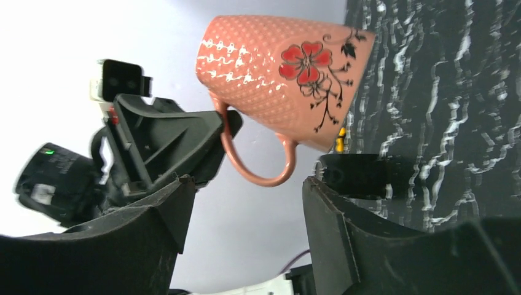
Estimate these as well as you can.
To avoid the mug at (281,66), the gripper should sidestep left.
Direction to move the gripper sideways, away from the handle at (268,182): left.
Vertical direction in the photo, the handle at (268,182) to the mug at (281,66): up.
